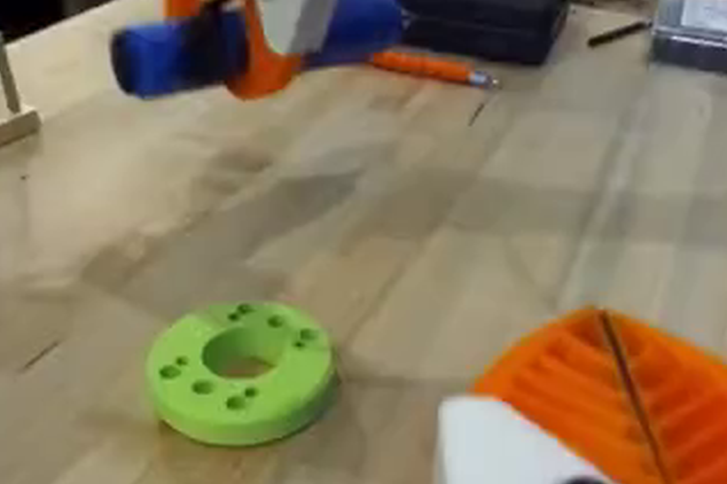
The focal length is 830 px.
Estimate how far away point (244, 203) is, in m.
0.553
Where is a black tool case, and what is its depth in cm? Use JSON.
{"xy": [485, 3], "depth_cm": 76.3}
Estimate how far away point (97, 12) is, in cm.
84.6
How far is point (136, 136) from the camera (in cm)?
62.2
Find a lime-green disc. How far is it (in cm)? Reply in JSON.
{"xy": [239, 363], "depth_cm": 41.5}
